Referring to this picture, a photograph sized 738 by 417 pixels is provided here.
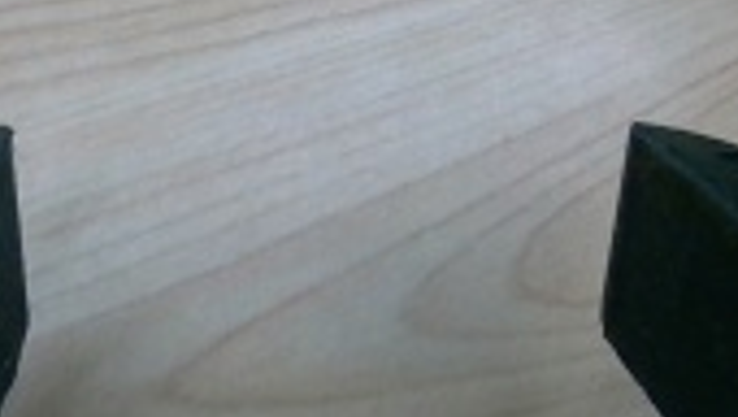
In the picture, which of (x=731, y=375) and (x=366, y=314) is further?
(x=366, y=314)

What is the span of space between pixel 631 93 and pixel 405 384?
0.183 feet

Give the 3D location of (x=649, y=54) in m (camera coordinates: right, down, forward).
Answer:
(0.040, -0.022, 0.144)

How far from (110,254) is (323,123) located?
0.034 meters

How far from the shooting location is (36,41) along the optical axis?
0.421 ft

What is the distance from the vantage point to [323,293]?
0.387ft

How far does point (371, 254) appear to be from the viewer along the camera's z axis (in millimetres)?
122

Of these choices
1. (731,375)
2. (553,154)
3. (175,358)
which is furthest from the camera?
(553,154)

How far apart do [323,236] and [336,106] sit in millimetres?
20

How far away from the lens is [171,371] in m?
0.110

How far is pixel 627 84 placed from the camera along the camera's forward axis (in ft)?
0.461

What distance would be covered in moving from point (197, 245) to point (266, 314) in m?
0.013

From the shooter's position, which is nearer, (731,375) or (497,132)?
(731,375)

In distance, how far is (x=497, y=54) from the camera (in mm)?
139

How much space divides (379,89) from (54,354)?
0.057 m

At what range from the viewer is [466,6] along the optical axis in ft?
0.468

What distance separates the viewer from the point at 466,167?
130mm

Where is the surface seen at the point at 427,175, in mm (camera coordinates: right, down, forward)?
(7, -4, 128)

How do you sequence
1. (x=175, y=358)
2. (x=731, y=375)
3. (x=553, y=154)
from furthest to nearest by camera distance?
(x=553, y=154), (x=175, y=358), (x=731, y=375)

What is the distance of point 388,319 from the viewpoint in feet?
0.387

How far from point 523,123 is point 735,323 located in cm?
5.6

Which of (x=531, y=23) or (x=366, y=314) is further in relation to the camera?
(x=531, y=23)

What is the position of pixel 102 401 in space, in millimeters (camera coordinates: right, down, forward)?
(-31, 23, 107)
